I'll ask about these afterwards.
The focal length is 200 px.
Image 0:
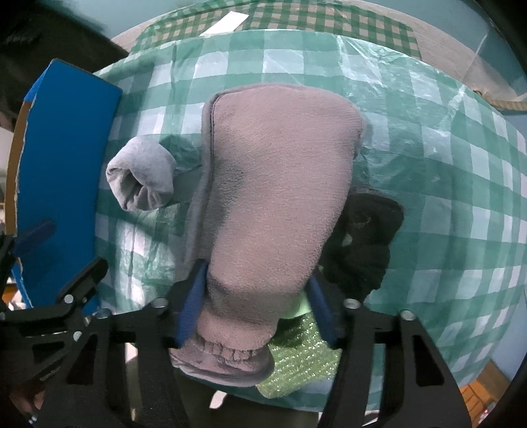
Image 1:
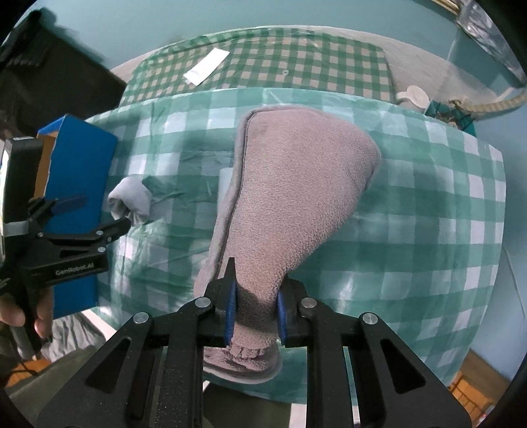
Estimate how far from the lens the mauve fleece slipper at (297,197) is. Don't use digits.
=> Eleven centimetres
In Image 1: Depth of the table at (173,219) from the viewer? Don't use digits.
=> Twenty-three centimetres
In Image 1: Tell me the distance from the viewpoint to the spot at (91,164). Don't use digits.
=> Twenty-three centimetres
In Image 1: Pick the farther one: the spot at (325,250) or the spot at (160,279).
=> The spot at (160,279)
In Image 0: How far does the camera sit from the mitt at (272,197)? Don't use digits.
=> Ten centimetres
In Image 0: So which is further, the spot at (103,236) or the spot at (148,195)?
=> The spot at (103,236)
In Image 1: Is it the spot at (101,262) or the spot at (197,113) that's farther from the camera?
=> The spot at (197,113)
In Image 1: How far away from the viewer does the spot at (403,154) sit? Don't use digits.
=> Seventeen centimetres
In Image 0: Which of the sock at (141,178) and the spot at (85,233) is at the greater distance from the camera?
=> The spot at (85,233)
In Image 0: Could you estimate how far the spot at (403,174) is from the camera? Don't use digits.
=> Twelve centimetres
